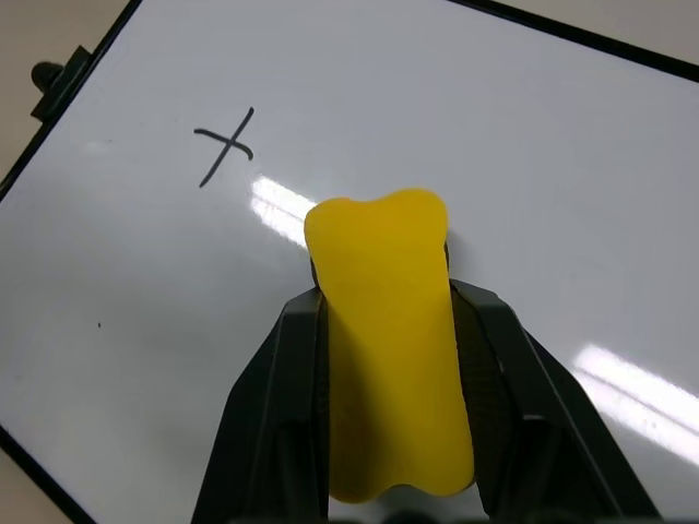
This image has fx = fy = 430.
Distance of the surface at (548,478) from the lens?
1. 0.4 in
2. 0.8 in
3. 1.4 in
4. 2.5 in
4.
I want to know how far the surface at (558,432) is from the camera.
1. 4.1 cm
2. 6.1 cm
2.
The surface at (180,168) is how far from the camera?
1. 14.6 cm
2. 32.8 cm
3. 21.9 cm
1.
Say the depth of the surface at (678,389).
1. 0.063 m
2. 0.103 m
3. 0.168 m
2.
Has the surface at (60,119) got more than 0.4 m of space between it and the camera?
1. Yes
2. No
2.
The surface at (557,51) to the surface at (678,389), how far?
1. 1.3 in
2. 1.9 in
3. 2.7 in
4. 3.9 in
4.
